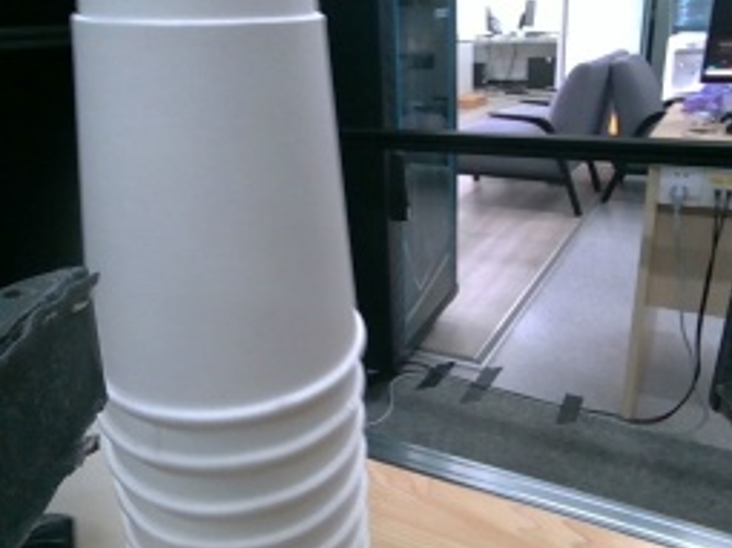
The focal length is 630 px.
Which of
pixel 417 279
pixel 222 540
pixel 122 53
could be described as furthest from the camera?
pixel 417 279

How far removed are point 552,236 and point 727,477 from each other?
1.671 meters

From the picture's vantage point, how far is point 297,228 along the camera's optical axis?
0.167 metres

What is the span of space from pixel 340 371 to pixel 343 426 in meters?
0.021

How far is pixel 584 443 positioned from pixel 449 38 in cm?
119.9

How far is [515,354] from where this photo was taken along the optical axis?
78.70 inches

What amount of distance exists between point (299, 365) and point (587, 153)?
101.8cm

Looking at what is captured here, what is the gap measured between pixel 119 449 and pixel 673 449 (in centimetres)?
163.5

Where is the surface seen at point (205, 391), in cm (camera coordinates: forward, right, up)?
(16.7, -4.3, -3.1)

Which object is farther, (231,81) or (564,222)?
(564,222)

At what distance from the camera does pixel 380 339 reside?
172.9 cm

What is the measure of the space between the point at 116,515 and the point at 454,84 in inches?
73.15

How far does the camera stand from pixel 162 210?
0.505 ft

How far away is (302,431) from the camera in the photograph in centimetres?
18.2

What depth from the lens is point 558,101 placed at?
3243 mm

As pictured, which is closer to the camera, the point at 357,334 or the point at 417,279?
the point at 357,334

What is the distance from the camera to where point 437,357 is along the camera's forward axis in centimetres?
199.3

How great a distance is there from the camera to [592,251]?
277.9 centimetres

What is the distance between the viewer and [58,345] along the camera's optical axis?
7.2 centimetres

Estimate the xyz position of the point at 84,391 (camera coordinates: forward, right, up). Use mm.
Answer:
(79, -36, -15)

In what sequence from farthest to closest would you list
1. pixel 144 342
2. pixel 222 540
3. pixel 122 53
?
1. pixel 222 540
2. pixel 144 342
3. pixel 122 53

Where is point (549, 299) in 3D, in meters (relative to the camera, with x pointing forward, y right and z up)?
(2.351, 0.684, -0.095)

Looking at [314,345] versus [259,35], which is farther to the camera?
[314,345]
